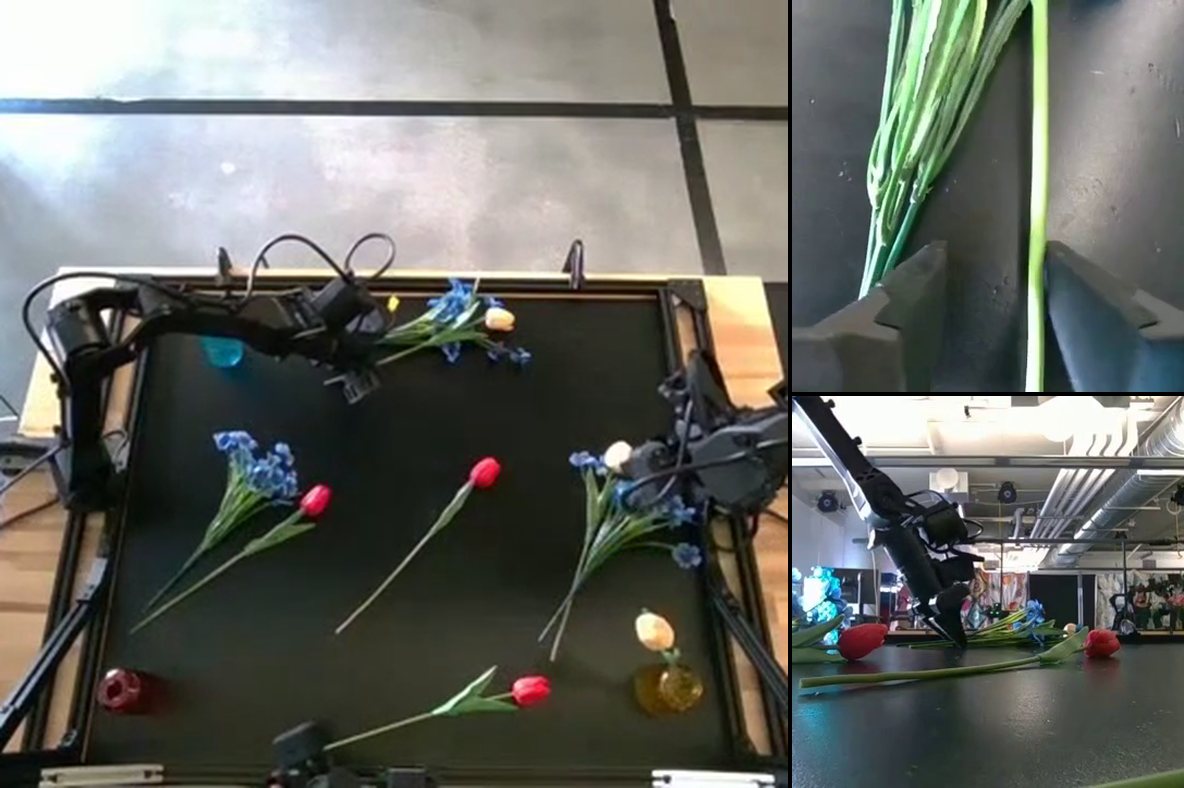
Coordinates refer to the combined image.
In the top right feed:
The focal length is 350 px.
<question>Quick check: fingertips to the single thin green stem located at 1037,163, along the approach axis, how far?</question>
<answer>0.9 cm.</answer>
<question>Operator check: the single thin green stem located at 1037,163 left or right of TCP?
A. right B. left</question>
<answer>A.</answer>
